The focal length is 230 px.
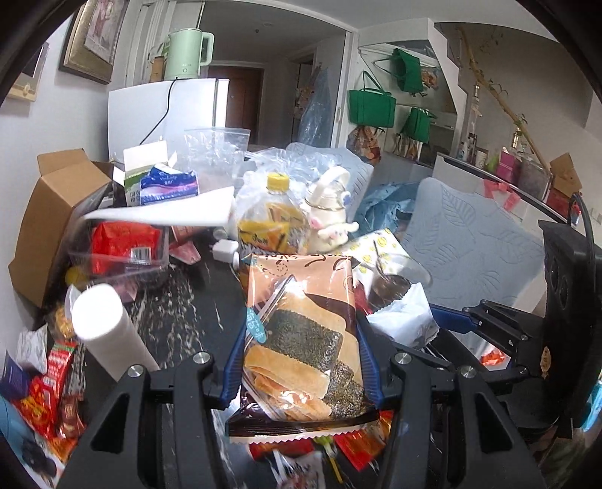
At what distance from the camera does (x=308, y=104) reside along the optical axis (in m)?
1.887

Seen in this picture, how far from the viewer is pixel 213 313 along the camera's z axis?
33.5 cm

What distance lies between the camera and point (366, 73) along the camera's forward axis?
150.2 cm

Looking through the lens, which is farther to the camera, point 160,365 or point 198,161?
point 198,161

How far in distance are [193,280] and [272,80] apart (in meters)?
3.603

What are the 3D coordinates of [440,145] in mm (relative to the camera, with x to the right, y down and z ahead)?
(1752, -1364, 2254)

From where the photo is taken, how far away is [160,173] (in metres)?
0.437

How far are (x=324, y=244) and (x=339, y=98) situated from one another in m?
1.727

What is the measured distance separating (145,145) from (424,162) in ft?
9.417

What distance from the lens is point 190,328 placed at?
0.301 metres

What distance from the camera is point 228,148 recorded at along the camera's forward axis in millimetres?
540

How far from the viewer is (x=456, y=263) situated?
519mm

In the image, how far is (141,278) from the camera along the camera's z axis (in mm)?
333

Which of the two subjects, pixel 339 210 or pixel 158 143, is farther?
pixel 158 143

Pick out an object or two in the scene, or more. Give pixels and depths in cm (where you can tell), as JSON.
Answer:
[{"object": "clear tub", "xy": [120, 248]}, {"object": "brown seaweed-roll snack packet", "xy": [301, 330], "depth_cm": 9.9}, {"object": "cardboard box", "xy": [56, 211]}, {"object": "dark marble table", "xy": [184, 316], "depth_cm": 31.8}, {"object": "paper roll", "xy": [109, 330], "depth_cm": 13.7}]

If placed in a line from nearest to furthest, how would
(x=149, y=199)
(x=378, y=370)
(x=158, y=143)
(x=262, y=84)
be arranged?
(x=378, y=370), (x=149, y=199), (x=158, y=143), (x=262, y=84)

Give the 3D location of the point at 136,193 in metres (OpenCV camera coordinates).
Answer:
(-0.396, -0.148, 0.442)

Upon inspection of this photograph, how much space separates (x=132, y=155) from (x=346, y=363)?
63.0 cm
